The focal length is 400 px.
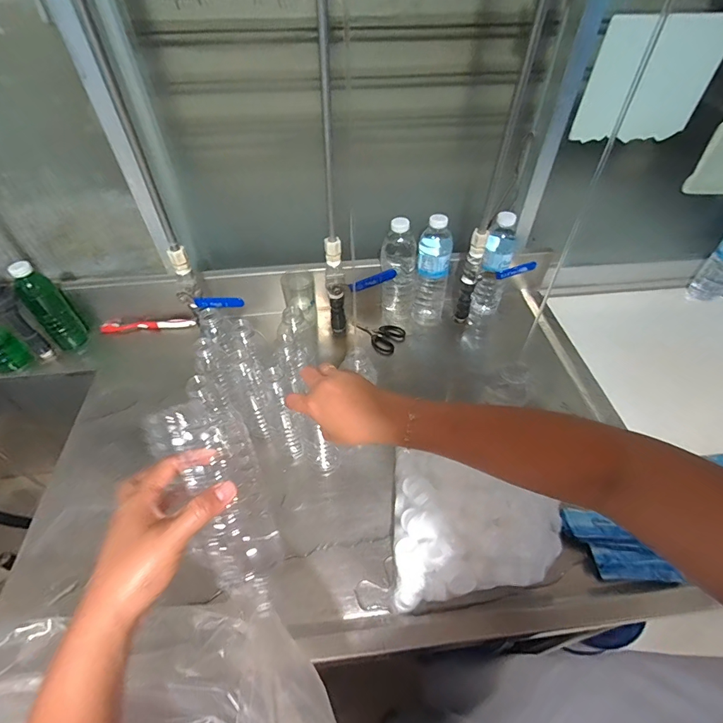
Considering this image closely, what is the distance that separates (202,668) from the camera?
33.0 centimetres

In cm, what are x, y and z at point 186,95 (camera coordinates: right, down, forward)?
(-34.3, -52.2, 79.1)

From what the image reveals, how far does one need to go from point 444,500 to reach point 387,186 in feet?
2.514

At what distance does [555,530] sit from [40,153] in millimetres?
1011

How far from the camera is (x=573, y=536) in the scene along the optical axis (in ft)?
1.726

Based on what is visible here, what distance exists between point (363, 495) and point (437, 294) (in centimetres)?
41.7

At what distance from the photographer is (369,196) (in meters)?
0.974

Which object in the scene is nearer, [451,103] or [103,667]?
[103,667]

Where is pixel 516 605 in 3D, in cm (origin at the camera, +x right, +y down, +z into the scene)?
(19.1, 29.9, 49.5)

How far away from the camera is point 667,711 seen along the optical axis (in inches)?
8.62

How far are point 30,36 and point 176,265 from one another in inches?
14.64

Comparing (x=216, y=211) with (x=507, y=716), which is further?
(x=216, y=211)

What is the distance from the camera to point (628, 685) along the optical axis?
0.814 ft

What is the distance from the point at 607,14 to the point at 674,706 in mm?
878

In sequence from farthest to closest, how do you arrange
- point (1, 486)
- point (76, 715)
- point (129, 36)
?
point (1, 486), point (129, 36), point (76, 715)

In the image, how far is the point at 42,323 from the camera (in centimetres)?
73.7

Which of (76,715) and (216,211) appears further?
(216,211)

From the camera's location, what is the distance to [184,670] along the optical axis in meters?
0.327

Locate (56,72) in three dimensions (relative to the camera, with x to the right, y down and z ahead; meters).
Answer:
(-0.469, -0.443, 0.619)

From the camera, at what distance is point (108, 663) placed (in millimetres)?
240

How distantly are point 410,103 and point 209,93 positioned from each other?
408 mm

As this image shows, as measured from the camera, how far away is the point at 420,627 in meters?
0.479

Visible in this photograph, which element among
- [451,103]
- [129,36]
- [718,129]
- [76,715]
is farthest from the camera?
[451,103]
